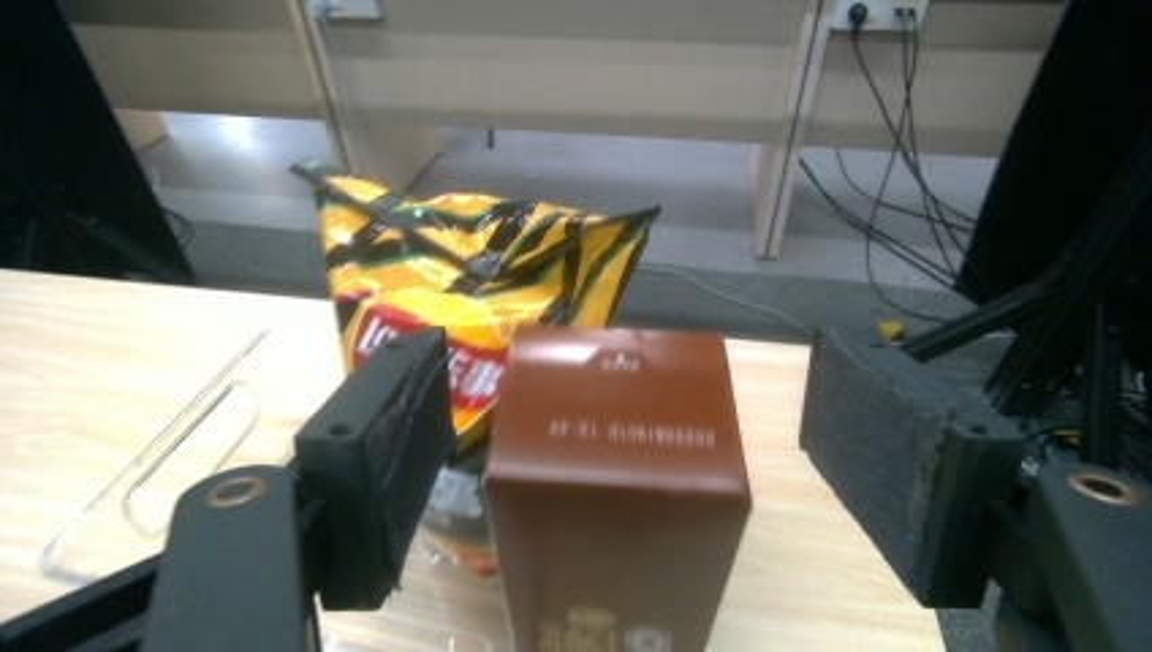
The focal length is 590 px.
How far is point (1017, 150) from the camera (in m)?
0.958
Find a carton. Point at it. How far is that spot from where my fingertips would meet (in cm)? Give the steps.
Where the fingertips would meet: at (622, 362), depth: about 11.2 cm
Carton: at (618, 476), depth: about 11.4 cm
Ahead = object depth - fingertip depth = 11.4 - 11.2 = 0.2 cm
Right of the fingertips: about -0.1 cm
Down from the fingertips: about 2.2 cm
Total distance = sqrt(ahead^2 + right^2 + down^2) = sqrt(0.2^2 + (-0.1)^2 + 2.2^2) = 2.2 cm
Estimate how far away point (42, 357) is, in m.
0.434
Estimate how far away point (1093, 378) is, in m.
0.940
